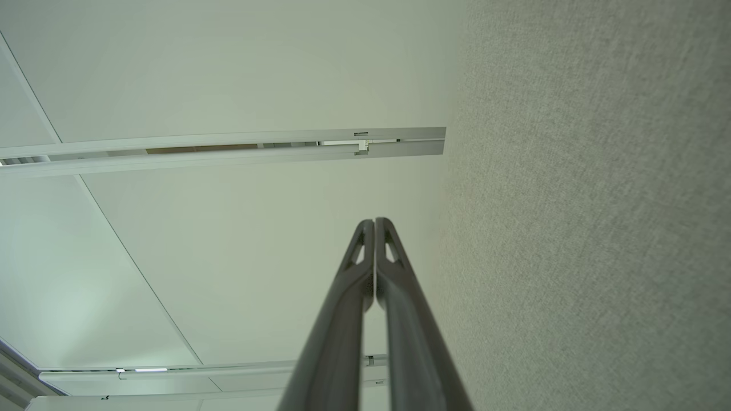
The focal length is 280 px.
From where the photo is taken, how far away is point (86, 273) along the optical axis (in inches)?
35.07

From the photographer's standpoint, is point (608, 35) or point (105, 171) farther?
point (105, 171)

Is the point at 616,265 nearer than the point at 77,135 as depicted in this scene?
Yes

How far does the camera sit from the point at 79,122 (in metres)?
0.672

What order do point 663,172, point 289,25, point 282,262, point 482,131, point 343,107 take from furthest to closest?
point 282,262 > point 343,107 > point 289,25 > point 482,131 > point 663,172

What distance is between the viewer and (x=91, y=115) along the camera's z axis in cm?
66.4

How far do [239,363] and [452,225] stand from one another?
4.252ft

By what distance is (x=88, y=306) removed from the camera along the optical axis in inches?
38.34

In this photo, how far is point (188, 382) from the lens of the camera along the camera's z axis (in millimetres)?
1254

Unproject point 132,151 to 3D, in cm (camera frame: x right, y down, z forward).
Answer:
(-60.8, -14.0, 71.3)

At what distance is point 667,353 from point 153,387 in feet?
5.886

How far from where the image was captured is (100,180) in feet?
2.428

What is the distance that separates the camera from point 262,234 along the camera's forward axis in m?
0.866

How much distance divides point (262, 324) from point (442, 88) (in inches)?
41.19

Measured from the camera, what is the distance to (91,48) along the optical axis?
23.06 inches

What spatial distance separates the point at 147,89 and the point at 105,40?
0.396 feet

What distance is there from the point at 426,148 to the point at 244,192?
51.6 centimetres

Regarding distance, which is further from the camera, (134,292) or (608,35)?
(134,292)

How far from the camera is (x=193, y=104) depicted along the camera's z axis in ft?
2.171

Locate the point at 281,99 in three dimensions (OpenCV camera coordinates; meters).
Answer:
(-0.200, -0.251, 0.662)

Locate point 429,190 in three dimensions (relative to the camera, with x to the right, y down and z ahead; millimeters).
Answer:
(184, -42, 810)

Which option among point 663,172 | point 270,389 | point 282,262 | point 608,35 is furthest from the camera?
point 270,389

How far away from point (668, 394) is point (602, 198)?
0.310 ft
